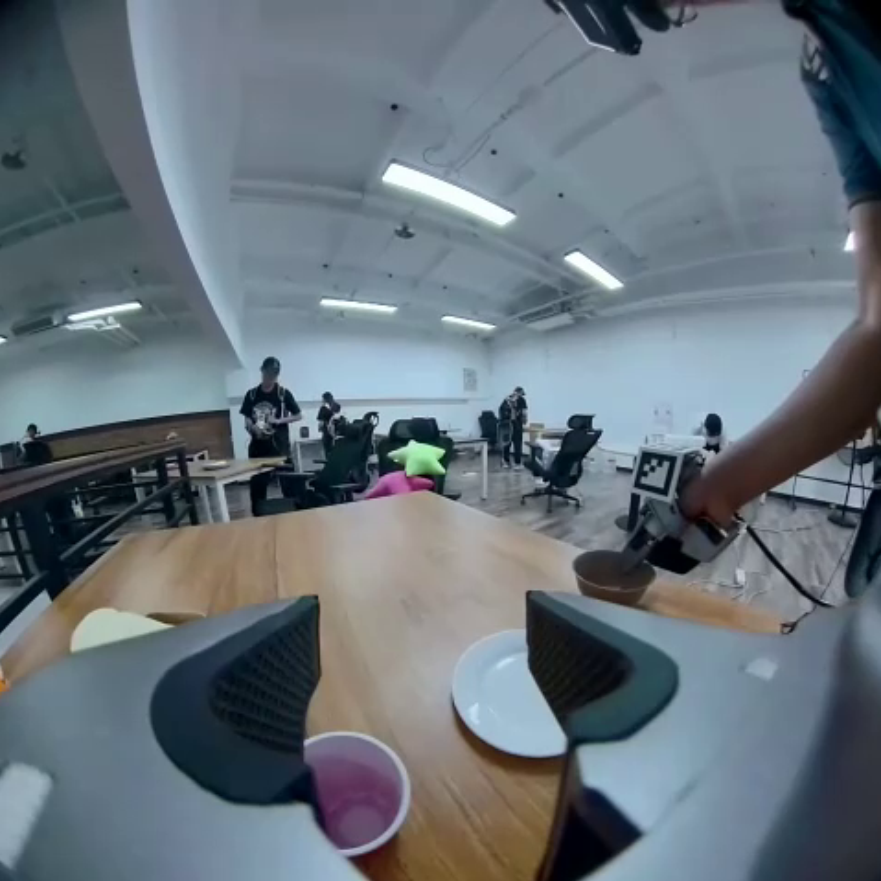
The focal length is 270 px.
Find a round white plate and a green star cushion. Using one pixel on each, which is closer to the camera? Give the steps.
Round white plate: at (499, 701), depth ~ 21.1 cm
Green star cushion: at (422, 458), depth ~ 167.5 cm
Compare the depths: 21.1 < 167.5
Closer: round white plate
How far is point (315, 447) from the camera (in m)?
5.523
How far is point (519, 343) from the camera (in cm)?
606.2
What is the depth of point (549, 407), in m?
5.638
